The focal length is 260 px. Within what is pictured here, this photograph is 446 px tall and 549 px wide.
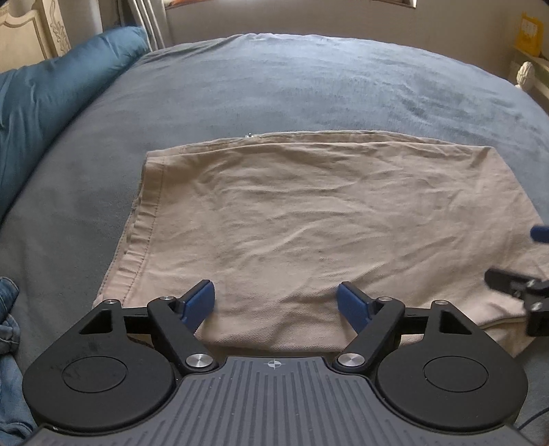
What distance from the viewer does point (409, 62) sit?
0.46m

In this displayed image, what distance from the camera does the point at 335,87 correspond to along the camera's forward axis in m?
0.35

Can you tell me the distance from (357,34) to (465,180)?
1.26 metres

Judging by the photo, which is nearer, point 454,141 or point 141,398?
point 141,398

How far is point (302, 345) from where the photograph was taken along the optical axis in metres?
0.12

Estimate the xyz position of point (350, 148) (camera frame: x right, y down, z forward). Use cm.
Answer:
(6.9, -7.0, 22.4)

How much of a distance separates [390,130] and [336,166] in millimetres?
131

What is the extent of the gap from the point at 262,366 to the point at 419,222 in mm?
168

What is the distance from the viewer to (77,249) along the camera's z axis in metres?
0.20

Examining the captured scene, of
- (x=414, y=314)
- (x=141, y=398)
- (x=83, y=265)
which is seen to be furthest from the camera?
(x=83, y=265)

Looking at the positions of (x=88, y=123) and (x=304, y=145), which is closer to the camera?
(x=304, y=145)

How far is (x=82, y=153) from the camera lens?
11.73 inches

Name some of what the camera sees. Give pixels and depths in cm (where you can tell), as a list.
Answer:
- beige garment [308, 219]: 18.1 cm
- cream carved headboard [31, 31]
- teal pillow [51, 102]
- blue-grey bed cover [274, 85]: 35.8 cm

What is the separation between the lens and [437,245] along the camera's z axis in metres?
0.17

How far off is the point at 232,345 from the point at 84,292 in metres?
0.15

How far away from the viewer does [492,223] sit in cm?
17.5

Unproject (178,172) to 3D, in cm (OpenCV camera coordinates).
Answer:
(-8.2, -4.4, 20.4)

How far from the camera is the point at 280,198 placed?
0.634 ft
